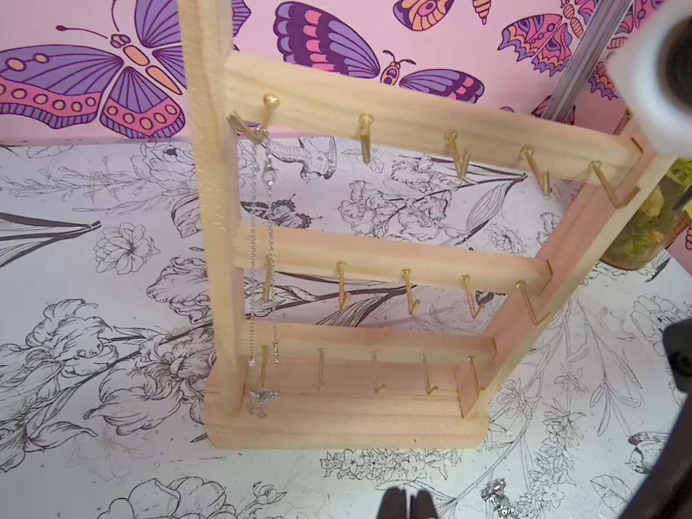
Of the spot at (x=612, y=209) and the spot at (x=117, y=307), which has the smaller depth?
The spot at (x=612, y=209).

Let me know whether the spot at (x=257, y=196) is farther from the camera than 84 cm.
No.

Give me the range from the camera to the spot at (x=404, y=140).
18.7 cm.

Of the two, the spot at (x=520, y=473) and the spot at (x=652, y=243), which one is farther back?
The spot at (x=652, y=243).

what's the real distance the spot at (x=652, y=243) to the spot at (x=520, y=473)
37.0 cm.

